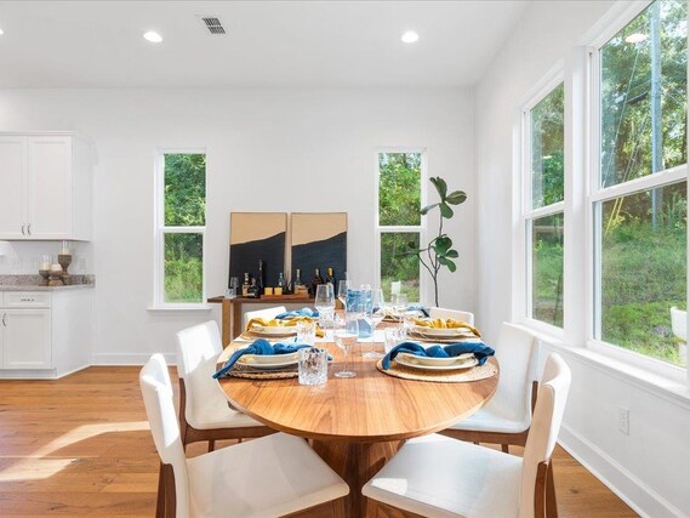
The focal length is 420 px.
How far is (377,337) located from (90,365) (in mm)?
4235

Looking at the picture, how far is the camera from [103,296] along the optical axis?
16.2 feet

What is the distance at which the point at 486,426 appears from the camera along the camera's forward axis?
175 cm

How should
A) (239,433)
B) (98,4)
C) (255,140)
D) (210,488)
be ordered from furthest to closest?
(255,140), (98,4), (239,433), (210,488)

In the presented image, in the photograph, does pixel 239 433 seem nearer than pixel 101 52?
Yes

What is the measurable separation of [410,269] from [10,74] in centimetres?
479

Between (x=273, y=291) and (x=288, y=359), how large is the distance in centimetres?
311

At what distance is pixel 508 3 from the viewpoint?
3234 mm

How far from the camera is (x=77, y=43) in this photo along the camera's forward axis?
396 centimetres

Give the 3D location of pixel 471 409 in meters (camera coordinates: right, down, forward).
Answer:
(0.33, 0.39, 1.09)

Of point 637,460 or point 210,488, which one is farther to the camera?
point 637,460

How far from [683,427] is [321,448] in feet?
4.83

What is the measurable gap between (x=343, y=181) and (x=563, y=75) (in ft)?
8.18

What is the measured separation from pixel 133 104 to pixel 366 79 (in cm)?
267

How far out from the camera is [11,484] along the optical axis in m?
2.37

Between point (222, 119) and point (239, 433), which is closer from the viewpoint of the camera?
point (239, 433)

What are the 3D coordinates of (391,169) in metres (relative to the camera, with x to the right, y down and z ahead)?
(0.54, -1.04, 4.90)

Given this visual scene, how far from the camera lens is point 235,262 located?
188 inches

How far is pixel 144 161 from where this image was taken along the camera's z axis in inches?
194

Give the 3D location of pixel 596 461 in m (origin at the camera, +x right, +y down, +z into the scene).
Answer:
(1.40, 1.13, 2.32)

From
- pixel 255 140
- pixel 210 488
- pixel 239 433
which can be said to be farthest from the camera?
pixel 255 140

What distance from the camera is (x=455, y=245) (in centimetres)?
482

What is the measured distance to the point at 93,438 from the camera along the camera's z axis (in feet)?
9.62
